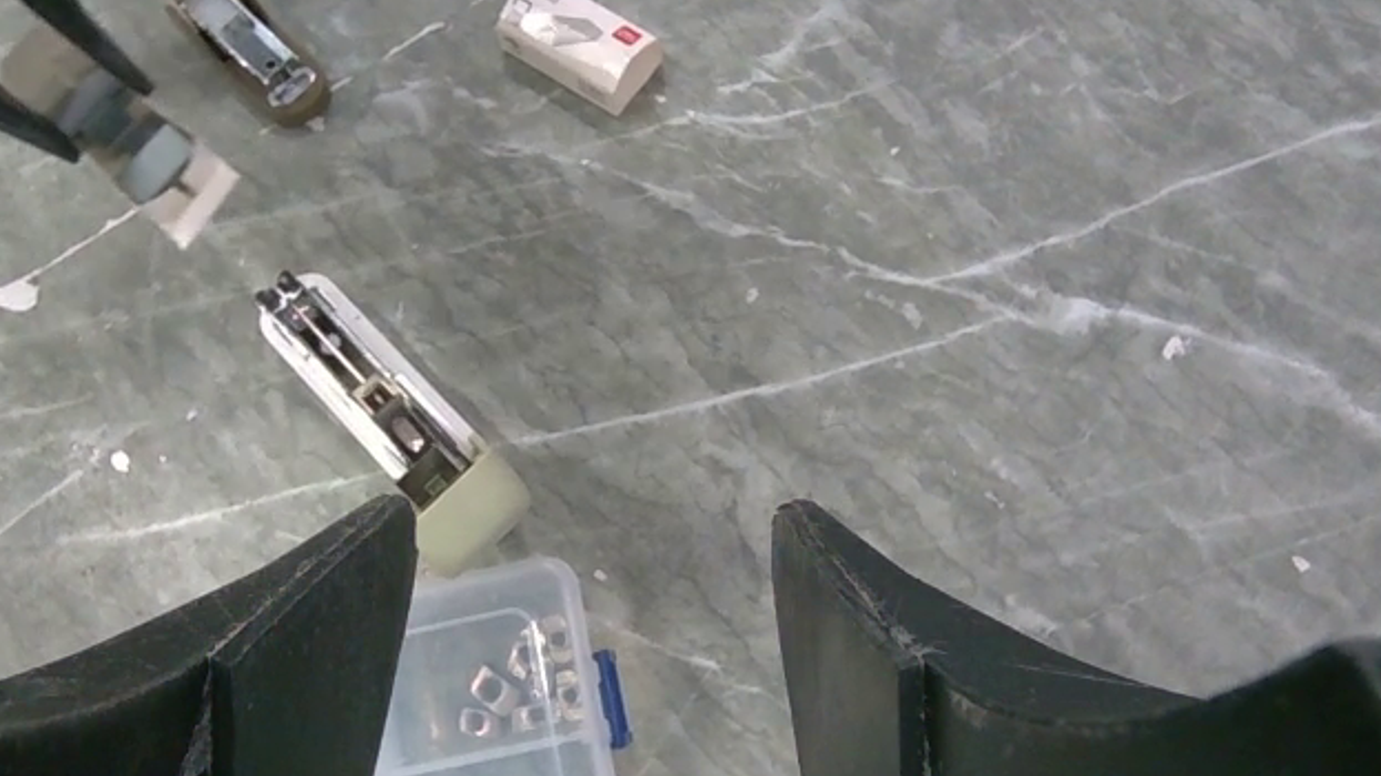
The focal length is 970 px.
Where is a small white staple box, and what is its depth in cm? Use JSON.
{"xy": [561, 29], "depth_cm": 34.3}
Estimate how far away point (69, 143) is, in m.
0.30
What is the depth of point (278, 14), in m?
0.38
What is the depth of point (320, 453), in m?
0.33
